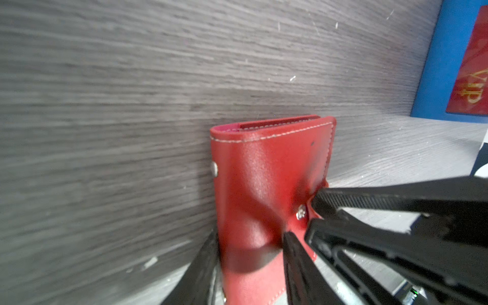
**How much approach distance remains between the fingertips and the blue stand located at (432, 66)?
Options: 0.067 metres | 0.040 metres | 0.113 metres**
0.113 metres

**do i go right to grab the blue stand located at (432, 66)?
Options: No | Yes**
Yes

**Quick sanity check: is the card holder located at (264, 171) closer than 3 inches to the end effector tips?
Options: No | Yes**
Yes

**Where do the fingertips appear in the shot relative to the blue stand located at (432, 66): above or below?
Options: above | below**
below

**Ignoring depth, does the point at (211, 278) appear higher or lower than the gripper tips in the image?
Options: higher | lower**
lower

